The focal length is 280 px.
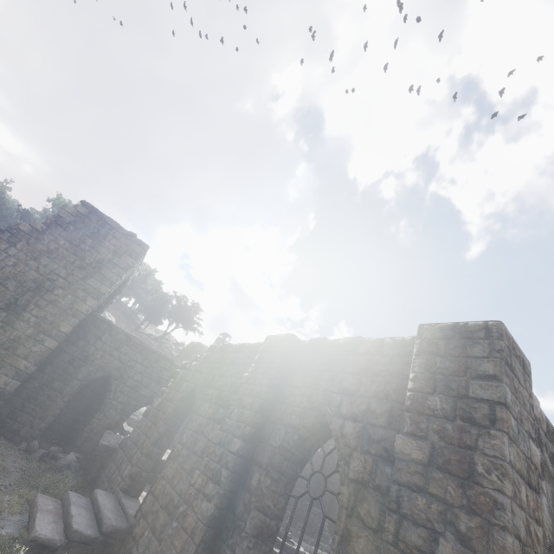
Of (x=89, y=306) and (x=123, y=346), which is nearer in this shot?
(x=89, y=306)

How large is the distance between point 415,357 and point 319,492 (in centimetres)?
2732

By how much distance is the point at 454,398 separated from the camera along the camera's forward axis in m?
4.06

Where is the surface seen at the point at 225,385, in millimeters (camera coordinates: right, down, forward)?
(-1768, 3729, 9508)

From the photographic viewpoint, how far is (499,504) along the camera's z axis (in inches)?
121

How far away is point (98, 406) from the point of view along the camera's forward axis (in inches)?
661

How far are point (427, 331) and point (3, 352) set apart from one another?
1658cm

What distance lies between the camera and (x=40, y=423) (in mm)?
12977

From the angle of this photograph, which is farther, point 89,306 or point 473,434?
point 89,306

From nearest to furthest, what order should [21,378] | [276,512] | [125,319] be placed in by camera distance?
[276,512], [21,378], [125,319]

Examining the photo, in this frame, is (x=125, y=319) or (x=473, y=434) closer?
(x=473, y=434)

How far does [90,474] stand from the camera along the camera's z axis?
38.6 feet

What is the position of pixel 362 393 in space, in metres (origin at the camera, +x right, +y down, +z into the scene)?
(1.72, 2.35, 5.60)

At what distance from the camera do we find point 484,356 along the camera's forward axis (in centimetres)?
416

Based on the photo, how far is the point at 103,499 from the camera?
8812mm

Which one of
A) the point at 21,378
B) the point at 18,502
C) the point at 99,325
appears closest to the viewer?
the point at 18,502

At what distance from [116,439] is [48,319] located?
6534 millimetres

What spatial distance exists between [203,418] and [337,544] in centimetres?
595

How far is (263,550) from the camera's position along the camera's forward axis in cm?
523

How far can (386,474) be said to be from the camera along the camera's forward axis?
4348mm

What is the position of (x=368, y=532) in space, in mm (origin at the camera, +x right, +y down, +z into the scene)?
(1325, 3712, 4020)

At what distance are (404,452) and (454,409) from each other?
948 millimetres

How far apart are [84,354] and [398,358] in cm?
1565
